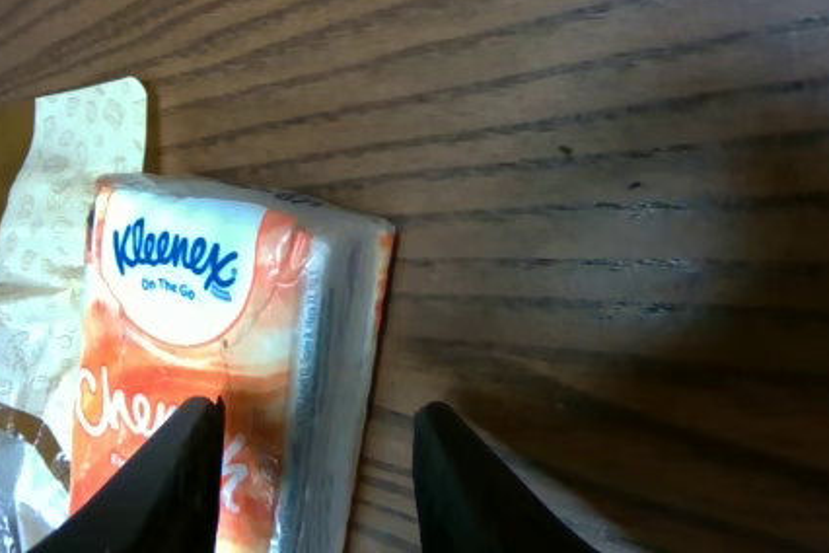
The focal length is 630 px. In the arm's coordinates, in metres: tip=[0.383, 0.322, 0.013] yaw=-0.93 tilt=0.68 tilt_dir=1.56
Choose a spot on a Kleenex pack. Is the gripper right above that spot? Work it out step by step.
Kleenex pack: at (216, 310)
Going straight down, the gripper lands at: (336, 422)
Gap right in the image ≈ -0.019 m
Gap up in the image ≈ 0.017 m
Image right, in the arm's axes = (cos(yaw), sin(yaw)) = (cos(-0.93), sin(-0.93)) = (0.598, -0.802)
Image up, in the arm's axes = (-sin(yaw), cos(yaw)) = (0.802, 0.598)
Move = gap right × image right + gap up × image up = -0.019 × (0.598, -0.802) + 0.017 × (0.802, 0.598) = (0.002, 0.025) m
Target = tip + move = (0.383, 0.322) + (0.002, 0.025) = (0.385, 0.347) m
Length of the move = √(0.002² + 0.025²) = 0.025 m
Lined up (within 0.02 m)? 0.025 ≥ 0.02, so no
